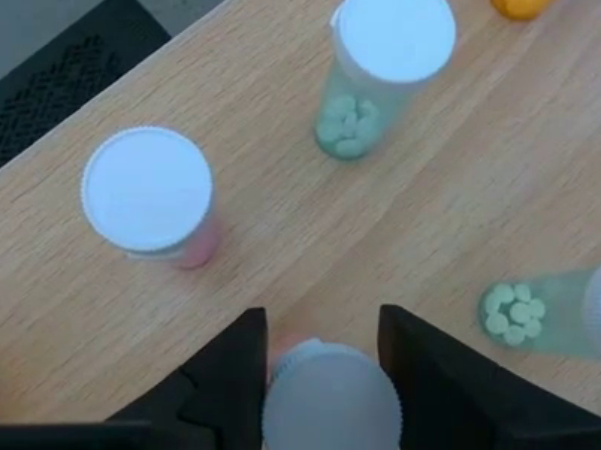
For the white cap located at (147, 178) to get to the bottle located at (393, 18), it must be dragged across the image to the right.
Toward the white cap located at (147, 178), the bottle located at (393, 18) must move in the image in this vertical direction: down.
